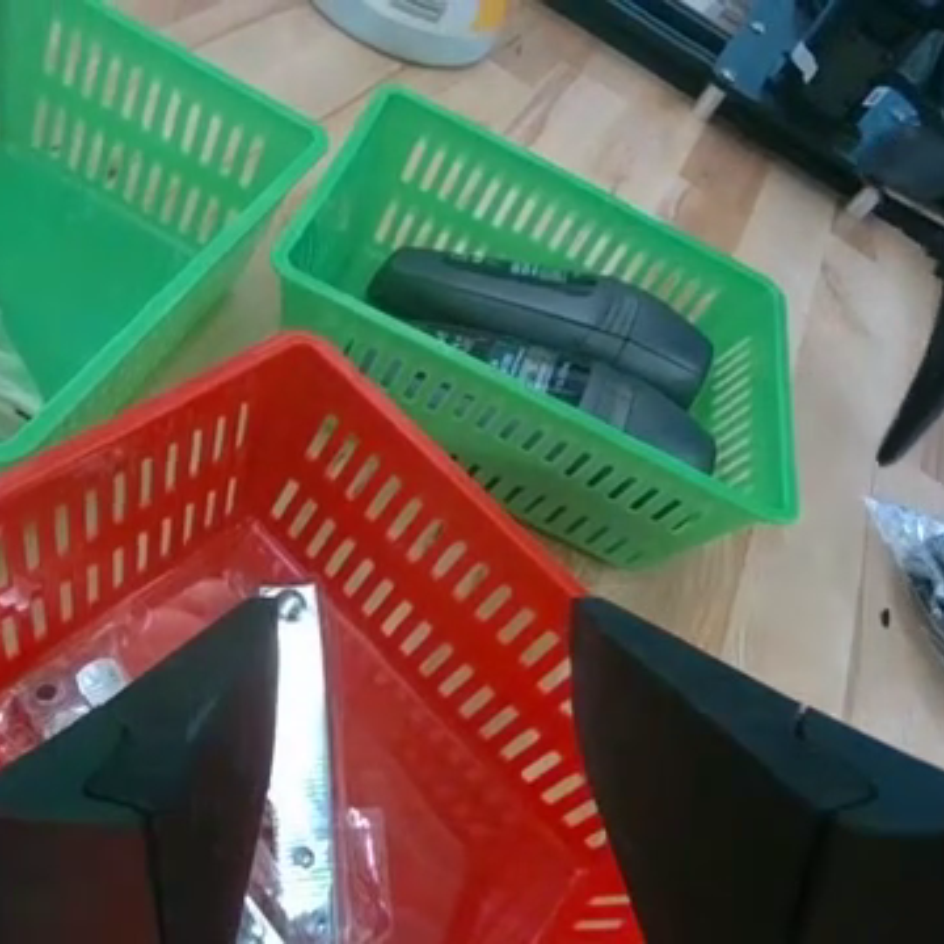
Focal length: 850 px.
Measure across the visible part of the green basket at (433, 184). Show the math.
Physical size ≈ 15.1 cm
Edge pixels: (299, 215), (794, 480)
Apparent size = √((794 - 299)² + (480 - 215)²) = 561 px
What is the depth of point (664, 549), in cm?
25.0
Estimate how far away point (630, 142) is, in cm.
44.5
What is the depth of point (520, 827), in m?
0.206
